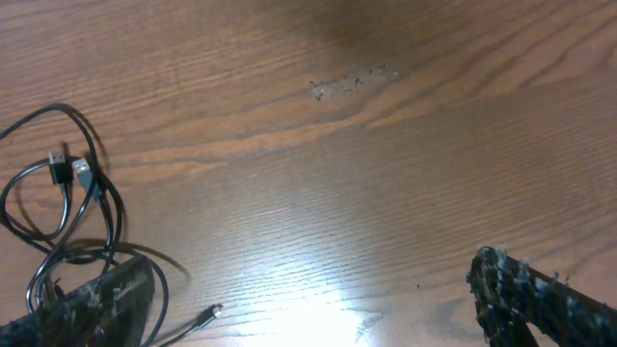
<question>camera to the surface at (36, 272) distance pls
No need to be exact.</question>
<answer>Approximately 13 in</answer>
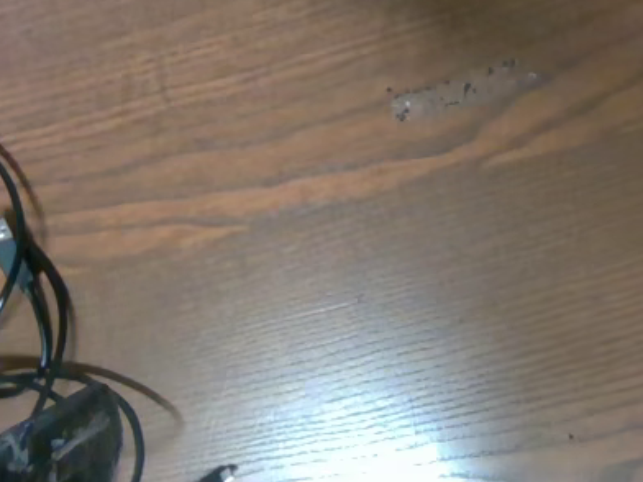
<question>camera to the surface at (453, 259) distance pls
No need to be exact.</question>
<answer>Approximately 12 in</answer>
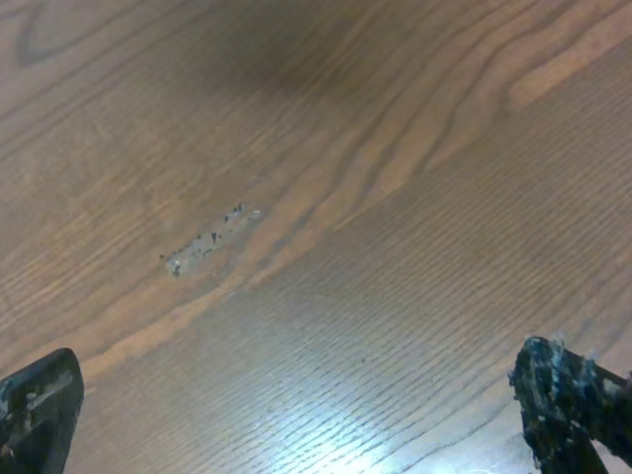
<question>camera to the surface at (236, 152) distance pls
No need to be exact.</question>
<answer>Approximately 12 in</answer>
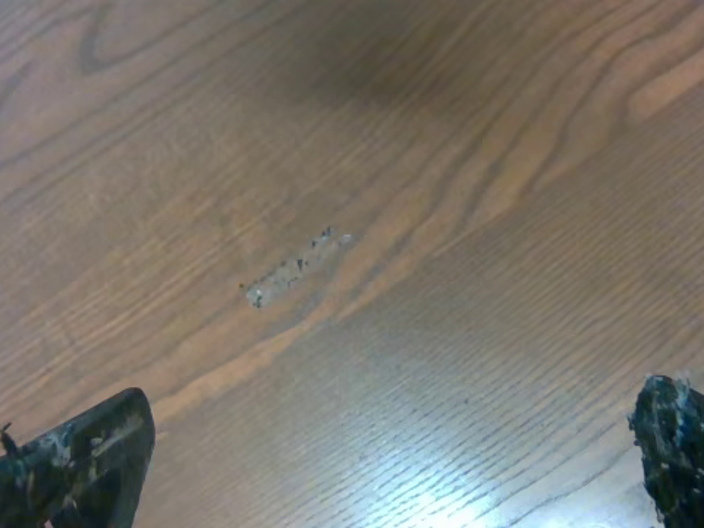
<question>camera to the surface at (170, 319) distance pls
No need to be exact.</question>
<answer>Approximately 13 in</answer>
